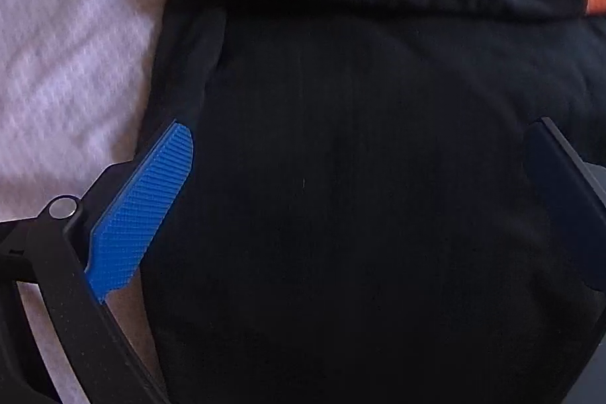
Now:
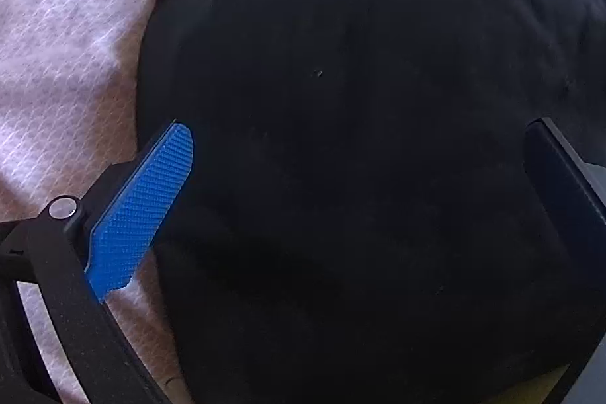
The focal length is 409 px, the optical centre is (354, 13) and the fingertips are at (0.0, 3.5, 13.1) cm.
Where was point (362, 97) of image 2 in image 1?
[345, 205]
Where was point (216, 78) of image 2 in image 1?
[207, 187]
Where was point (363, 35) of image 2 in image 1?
[348, 145]
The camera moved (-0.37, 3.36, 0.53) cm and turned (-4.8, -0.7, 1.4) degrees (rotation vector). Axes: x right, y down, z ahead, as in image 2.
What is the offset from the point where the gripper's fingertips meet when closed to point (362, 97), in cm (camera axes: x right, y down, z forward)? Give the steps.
In image 1: (345, 205)
Lens distortion: too large to triangulate
Estimated depth ≈ 15.5 cm
Right of the camera = (x - centre x) · depth / focal length = (362 - 354) · 15.5 / 409 = 0.3 cm
Down from the camera = (y - centre y) · depth / focal length = (97 - 13) · 15.5 / 409 = 3.2 cm
From the fingertips = (right, down, depth) - fingertips = (0.3, 3.2, 15.5) - (0.0, 3.5, 13.1) = (0.3, -0.3, 2.4) cm
Between the fingers? no
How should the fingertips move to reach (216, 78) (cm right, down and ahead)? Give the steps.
In image 1: (207, 187)
Lens distortion: too large to triangulate
Estimated depth ≈ 14.1 cm
Right of the camera ≈ -5.0 cm
Down from the camera ≈ 2.4 cm
From the fingertips = (right, down, depth) - fingertips = (-5.0, 2.4, 14.1) - (0.0, 3.5, 13.1) = (-5.0, -1.1, 1.0) cm
Between the fingers? maybe
